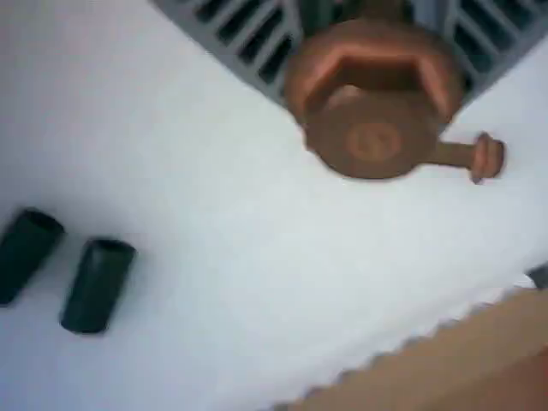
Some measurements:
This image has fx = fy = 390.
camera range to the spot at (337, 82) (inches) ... 2.4
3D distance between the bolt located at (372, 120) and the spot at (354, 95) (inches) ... 0.2
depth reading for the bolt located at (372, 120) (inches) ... 2.5
